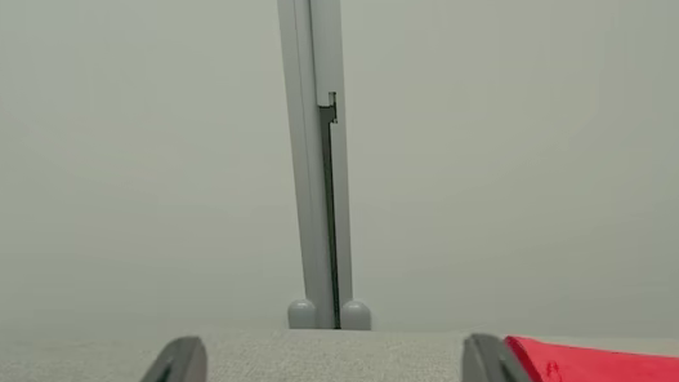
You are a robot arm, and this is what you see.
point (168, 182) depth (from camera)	81.2 cm.
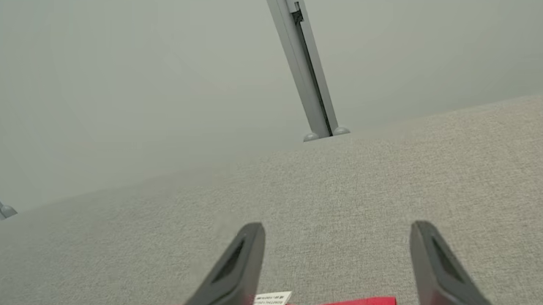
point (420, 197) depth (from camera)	27.4 cm.
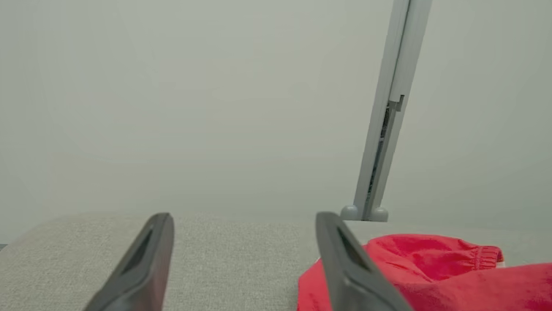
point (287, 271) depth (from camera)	36.7 cm.
